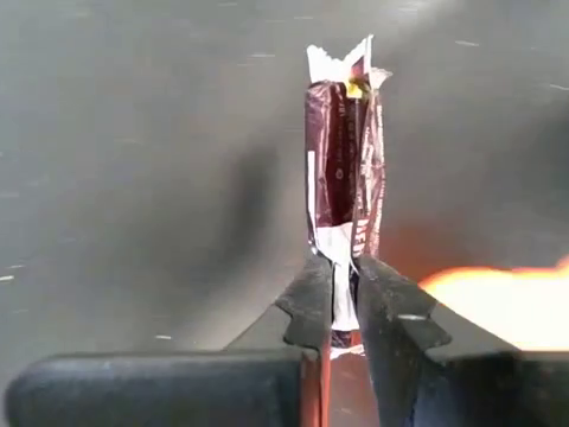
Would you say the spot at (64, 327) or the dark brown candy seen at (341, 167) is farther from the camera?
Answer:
the spot at (64, 327)
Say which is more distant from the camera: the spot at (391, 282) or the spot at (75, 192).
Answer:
the spot at (75, 192)
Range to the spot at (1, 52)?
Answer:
about 153 millimetres
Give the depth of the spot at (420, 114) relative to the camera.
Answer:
about 197 millimetres
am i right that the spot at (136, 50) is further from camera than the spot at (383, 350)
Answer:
yep
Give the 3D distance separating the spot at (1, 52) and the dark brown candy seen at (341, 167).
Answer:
about 141 millimetres
